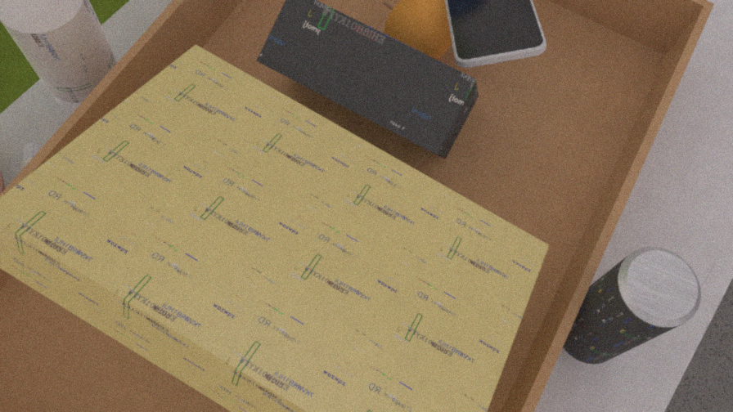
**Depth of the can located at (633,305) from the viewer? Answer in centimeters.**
41.8

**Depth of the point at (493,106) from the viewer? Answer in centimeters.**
62.3

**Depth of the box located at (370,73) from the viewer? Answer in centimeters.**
51.3

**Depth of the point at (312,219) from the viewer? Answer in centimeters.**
43.2

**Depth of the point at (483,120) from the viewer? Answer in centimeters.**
61.6

